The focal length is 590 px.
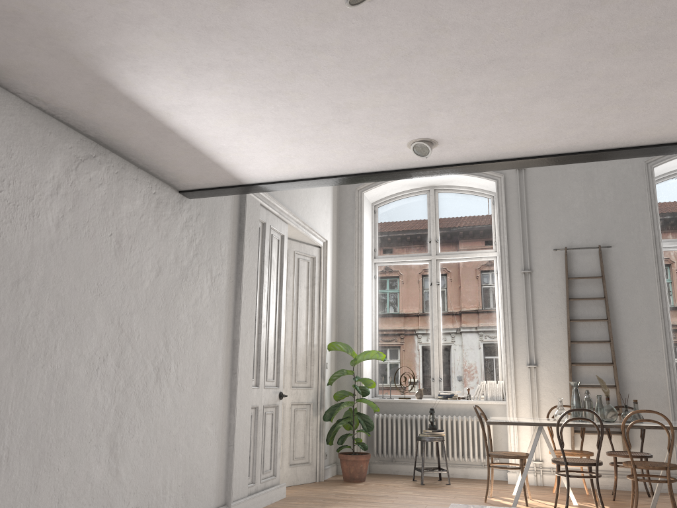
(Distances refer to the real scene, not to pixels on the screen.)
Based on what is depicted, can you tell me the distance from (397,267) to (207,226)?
415 centimetres

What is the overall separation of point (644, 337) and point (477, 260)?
224cm

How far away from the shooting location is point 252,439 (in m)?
5.34

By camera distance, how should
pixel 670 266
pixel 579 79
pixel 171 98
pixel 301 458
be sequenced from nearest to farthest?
pixel 579 79, pixel 171 98, pixel 301 458, pixel 670 266

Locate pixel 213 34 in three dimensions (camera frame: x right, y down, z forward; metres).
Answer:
(-0.51, -0.92, 2.39)

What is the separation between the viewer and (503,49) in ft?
8.10

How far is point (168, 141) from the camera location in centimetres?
344

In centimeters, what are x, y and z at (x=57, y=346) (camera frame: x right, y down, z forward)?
(-149, 46, 310)

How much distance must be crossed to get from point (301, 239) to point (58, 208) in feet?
13.4

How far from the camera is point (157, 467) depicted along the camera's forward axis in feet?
12.7

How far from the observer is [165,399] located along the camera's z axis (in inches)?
158

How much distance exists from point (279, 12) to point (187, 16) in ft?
1.19

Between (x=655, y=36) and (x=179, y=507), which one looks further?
(x=179, y=507)

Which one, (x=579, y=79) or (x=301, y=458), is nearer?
(x=579, y=79)

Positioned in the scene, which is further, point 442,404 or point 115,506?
point 442,404

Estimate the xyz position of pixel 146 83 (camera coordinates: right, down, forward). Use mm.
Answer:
(-910, -834, 2777)

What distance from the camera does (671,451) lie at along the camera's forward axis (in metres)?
4.95

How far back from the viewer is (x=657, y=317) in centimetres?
679

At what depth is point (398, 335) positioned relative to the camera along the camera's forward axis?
8.14 metres

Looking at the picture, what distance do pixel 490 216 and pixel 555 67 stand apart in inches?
222

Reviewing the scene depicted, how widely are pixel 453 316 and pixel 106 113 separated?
5835mm

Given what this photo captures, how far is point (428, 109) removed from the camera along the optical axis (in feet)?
9.86

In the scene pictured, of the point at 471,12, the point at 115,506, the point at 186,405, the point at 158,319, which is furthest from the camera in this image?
the point at 186,405
